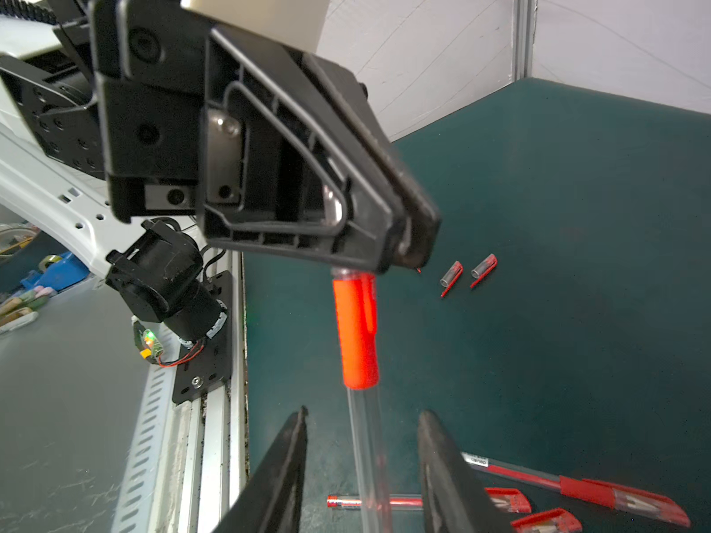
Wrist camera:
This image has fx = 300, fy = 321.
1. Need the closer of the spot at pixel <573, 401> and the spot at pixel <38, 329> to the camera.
The spot at pixel <573, 401>.
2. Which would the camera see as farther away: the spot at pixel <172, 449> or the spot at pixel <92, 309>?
The spot at pixel <92, 309>.
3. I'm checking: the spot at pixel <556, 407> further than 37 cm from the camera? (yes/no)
No.
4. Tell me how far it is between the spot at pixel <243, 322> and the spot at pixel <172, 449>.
~15.4 cm.
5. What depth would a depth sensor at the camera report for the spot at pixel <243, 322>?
~42.4 cm.
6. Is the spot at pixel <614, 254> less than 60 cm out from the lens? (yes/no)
Yes.
